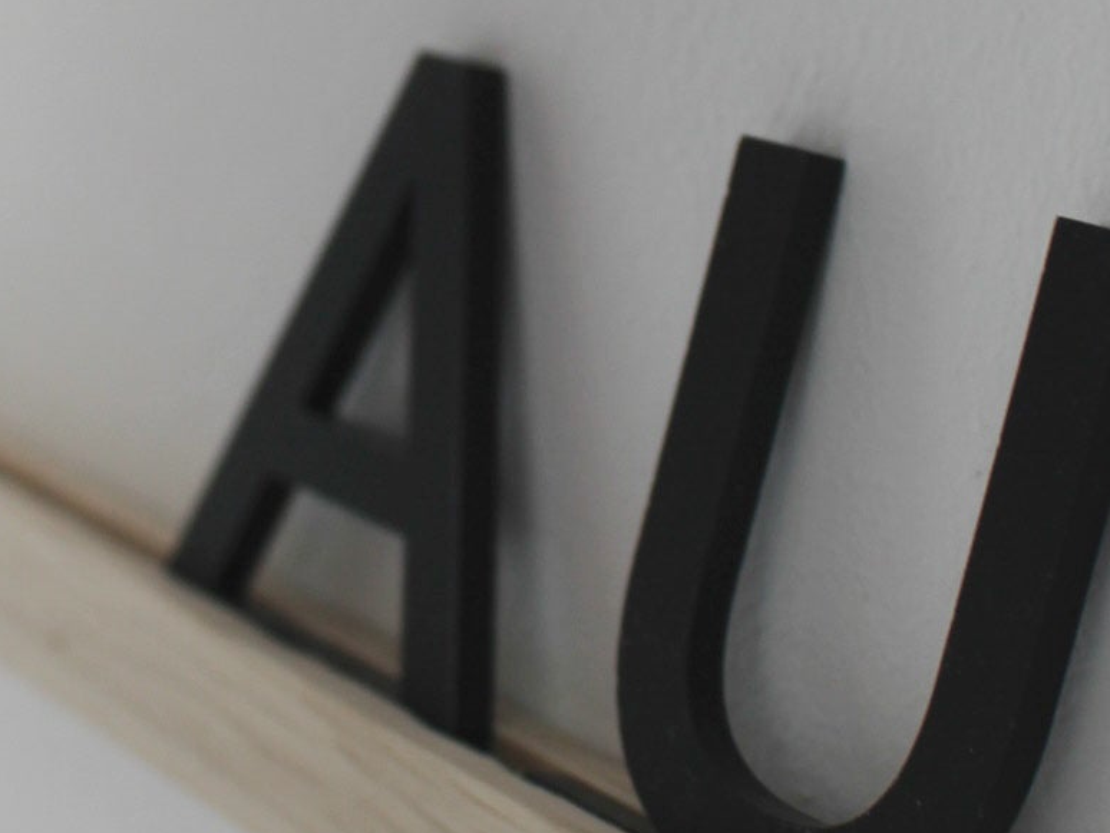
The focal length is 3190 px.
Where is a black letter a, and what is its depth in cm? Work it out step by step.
Pixel: (443, 389)
Opposite edges: (406, 701), (429, 55)
Apparent size = √((429 − 406)² + (701 − 55)²) = 646 px
Actual size ≈ 5.0 cm
Distance = focal length × actual size / apparent size = 3190 × 5.0 / 646 = 24.7 cm
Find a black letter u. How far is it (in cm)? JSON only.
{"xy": [994, 589], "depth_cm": 20.3}
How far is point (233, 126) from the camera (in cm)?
28.0
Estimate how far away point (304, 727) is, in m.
0.237
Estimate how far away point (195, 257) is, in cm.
28.5
